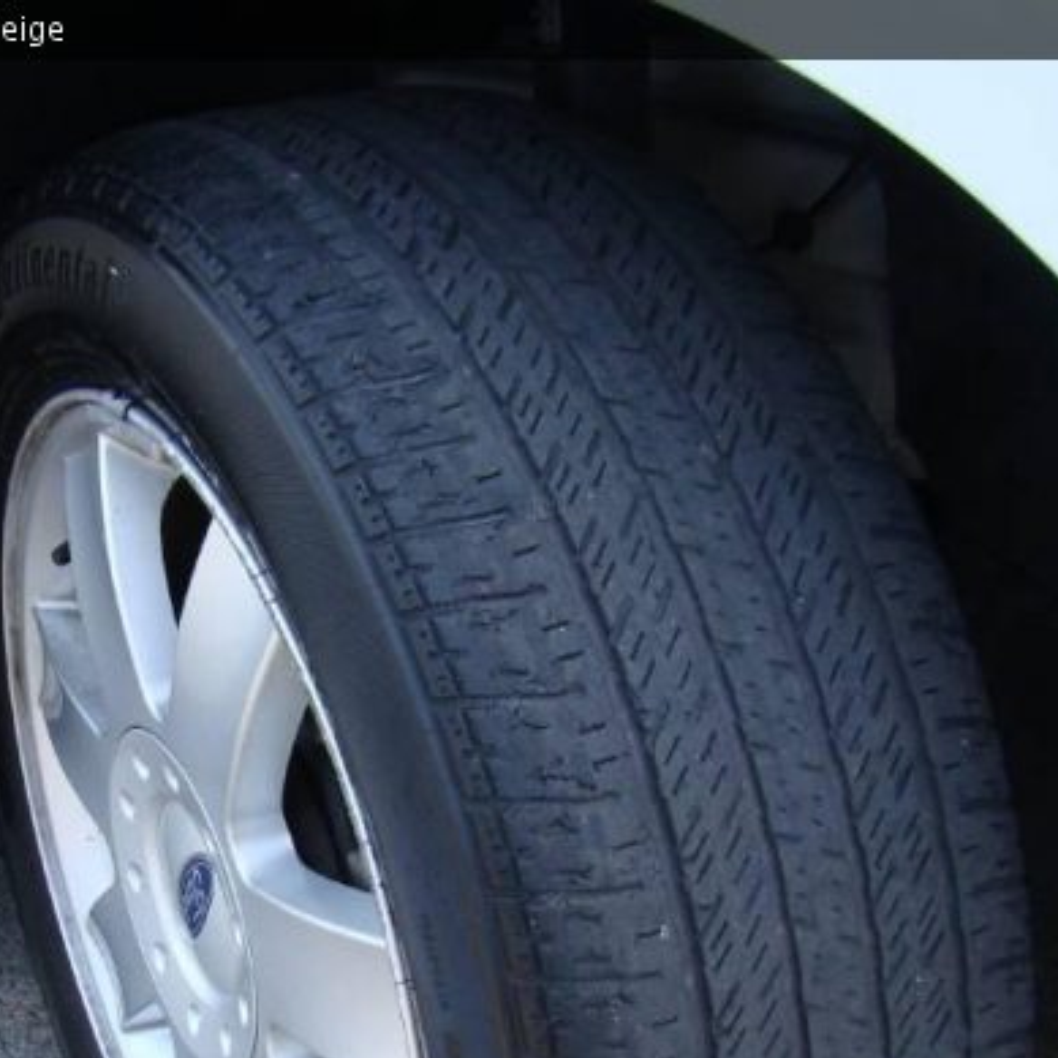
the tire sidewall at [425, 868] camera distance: 139.1 cm
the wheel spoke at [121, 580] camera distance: 166.4 cm
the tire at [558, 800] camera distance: 134.8 cm
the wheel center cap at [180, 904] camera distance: 168.5 cm
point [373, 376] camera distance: 138.6 cm
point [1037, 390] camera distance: 147.9 cm
